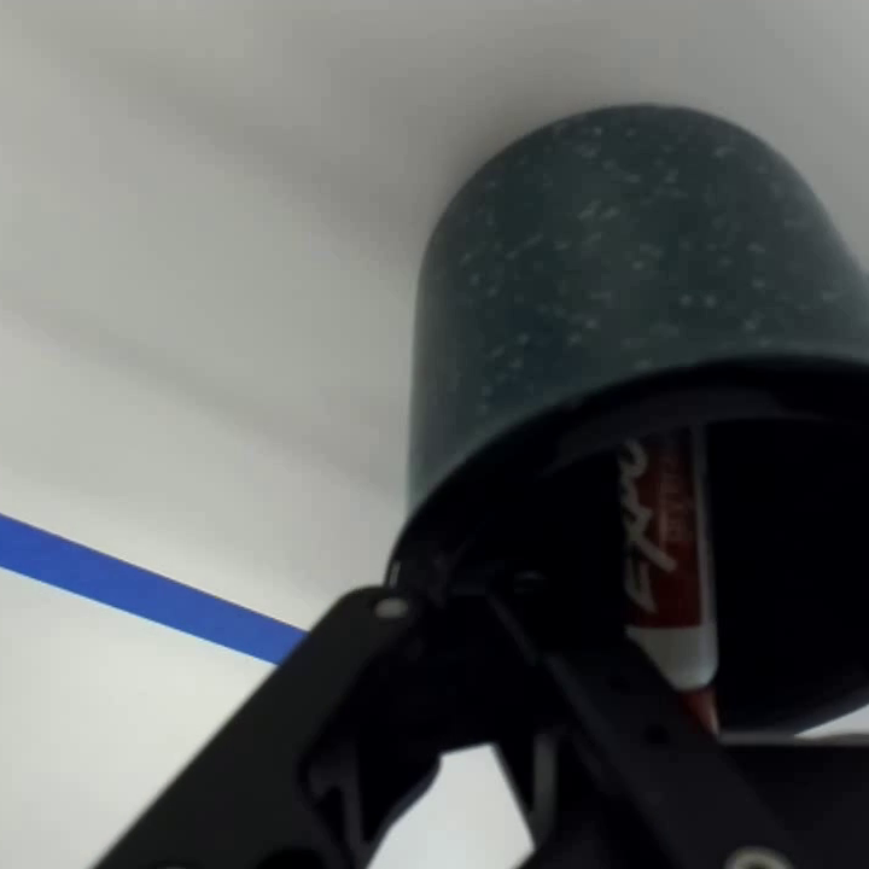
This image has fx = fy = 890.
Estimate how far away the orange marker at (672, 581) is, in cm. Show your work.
Real size ≈ 1.4 cm
Edge pixels: (623, 584), (712, 579)
Size in the image = √((712 - 623)² + (584 - 579)²) = 89 px
Depth = focal length · real size / size in the image = 890 · 1.4 / 89 = 14.0 cm
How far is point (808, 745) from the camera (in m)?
0.10
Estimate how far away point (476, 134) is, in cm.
17.7
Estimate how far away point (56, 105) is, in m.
0.17
